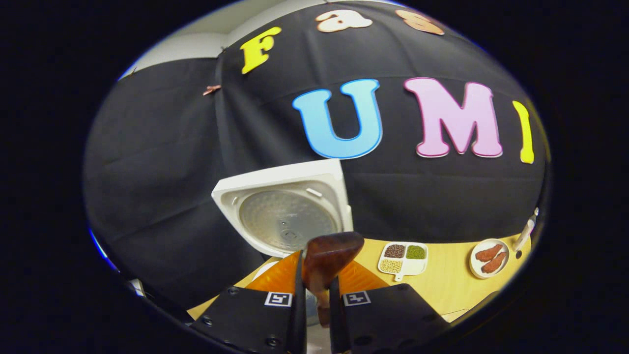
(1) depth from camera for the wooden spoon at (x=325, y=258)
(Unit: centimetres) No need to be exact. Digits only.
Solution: 7
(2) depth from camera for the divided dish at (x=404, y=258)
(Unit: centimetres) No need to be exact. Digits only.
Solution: 38
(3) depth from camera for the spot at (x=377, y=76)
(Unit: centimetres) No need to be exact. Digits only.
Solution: 38
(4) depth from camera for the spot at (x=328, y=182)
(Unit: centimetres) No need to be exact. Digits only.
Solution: 19
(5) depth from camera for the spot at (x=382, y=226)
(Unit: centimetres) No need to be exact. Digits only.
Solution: 59
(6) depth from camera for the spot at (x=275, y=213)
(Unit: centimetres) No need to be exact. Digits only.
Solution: 27
